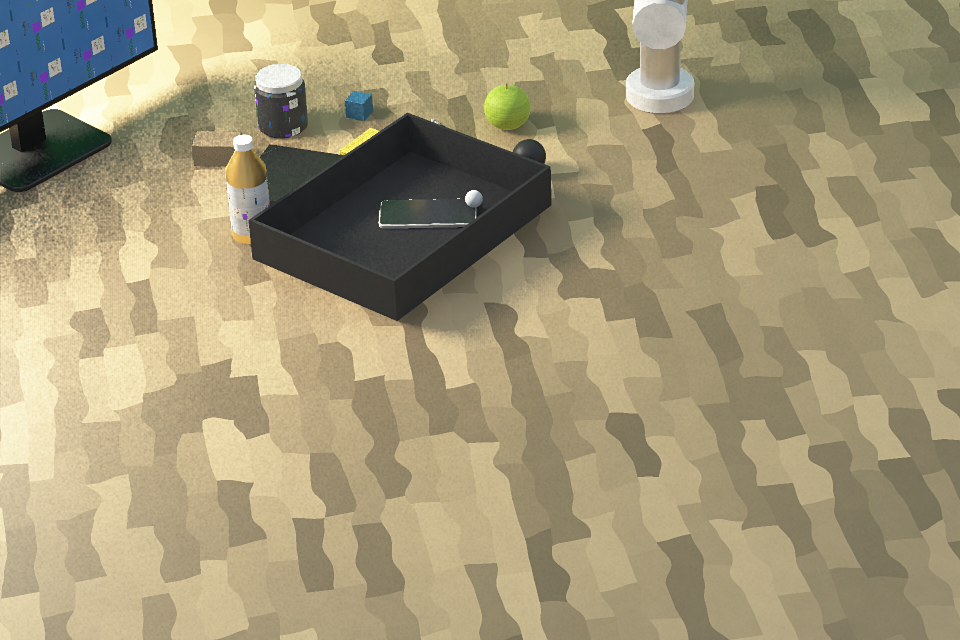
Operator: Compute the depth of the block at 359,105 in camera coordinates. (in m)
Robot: 4.70 meters
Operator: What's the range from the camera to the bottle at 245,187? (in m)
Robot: 4.35 meters
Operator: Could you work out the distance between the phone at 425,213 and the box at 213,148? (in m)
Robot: 0.40 meters
